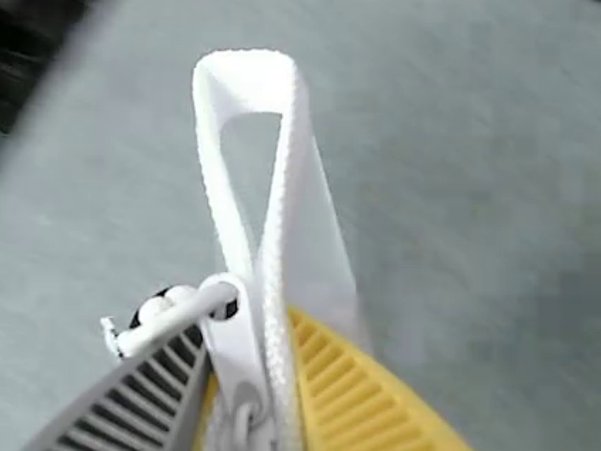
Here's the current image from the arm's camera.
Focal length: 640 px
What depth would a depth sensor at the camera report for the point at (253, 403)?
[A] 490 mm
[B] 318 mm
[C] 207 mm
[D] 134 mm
D
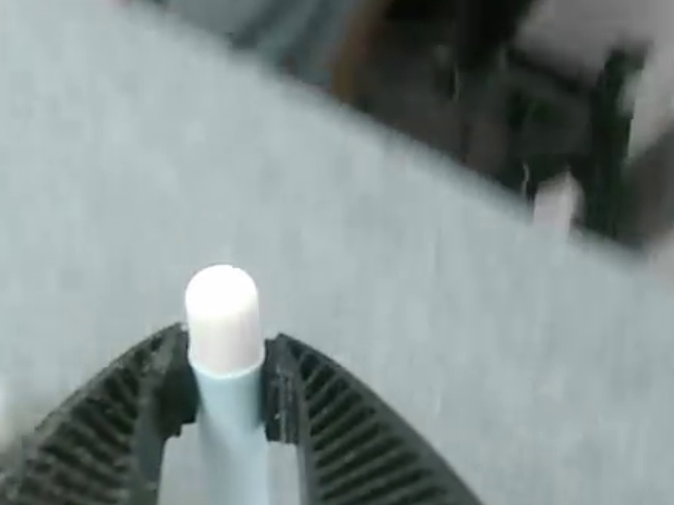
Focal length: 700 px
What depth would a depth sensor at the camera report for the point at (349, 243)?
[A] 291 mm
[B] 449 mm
B
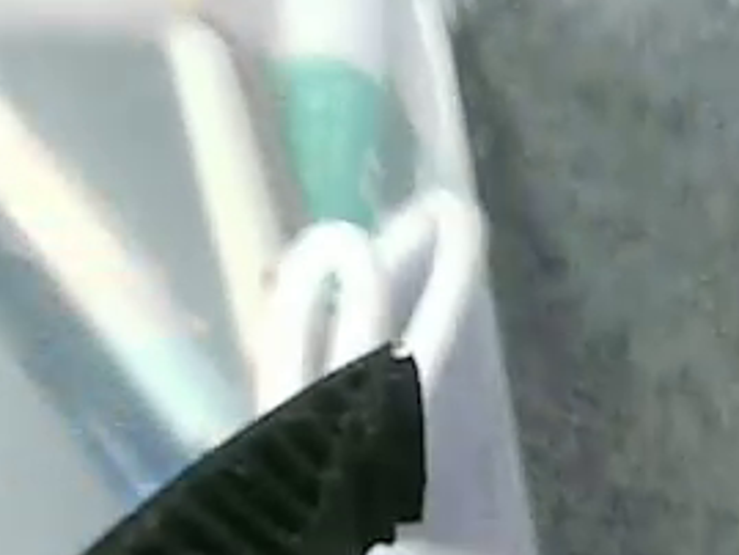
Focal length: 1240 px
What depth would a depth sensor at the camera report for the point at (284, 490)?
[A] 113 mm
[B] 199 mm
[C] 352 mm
A
